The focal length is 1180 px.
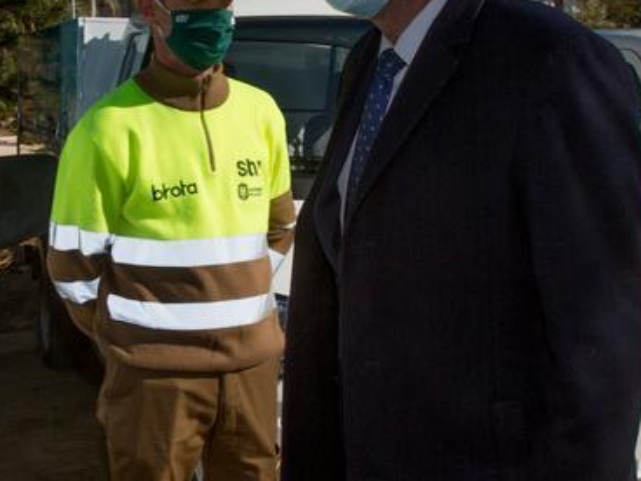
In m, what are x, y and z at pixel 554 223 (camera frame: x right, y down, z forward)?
(0.31, -0.02, 1.63)

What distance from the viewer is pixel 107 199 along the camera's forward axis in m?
2.92

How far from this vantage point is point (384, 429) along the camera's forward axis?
1822 millimetres

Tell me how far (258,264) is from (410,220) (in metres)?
1.35

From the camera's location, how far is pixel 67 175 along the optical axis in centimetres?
292

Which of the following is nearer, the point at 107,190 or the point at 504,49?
the point at 504,49

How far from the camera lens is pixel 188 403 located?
2.91 m

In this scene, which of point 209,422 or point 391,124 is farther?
point 209,422

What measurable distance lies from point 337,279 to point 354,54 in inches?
17.2

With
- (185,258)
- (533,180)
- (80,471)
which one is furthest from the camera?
(80,471)

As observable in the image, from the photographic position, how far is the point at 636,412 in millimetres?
1696

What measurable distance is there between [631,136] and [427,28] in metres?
0.36

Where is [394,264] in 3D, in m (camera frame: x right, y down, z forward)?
(0.11, 0.03, 1.76)

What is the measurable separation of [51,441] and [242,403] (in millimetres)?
2962

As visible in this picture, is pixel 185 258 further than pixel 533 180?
Yes

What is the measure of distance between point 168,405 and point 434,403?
1.26 m

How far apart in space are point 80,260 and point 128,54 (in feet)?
9.71

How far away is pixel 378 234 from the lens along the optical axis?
178 centimetres

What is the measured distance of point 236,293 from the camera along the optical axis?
9.74ft

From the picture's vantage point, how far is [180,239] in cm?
292

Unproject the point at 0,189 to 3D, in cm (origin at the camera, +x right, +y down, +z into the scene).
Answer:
(-83, -13, 298)

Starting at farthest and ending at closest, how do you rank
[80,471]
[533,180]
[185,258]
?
1. [80,471]
2. [185,258]
3. [533,180]

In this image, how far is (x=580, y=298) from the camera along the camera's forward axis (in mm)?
1632
